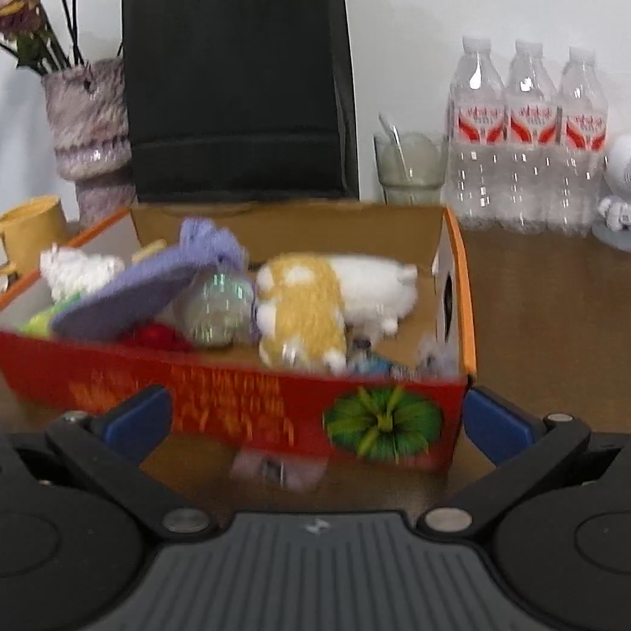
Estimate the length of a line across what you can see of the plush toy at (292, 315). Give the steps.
True span ≈ 5.6 cm
Edges: (256, 317), (342, 313)
Span in the image = sqrt((342 - 256)^2 + (317 - 313)^2) = 86 px
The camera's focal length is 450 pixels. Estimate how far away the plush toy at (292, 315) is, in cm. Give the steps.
Depth = focal length * true span / span in the image = 450 * 5.6 / 86 = 29.3 cm
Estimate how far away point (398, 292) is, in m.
0.33
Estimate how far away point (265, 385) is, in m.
0.21
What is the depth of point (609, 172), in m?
0.43
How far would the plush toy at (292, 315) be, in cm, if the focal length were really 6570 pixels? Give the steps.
Depth = focal length * true span / span in the image = 6570 * 5.6 / 86 = 427.8 cm
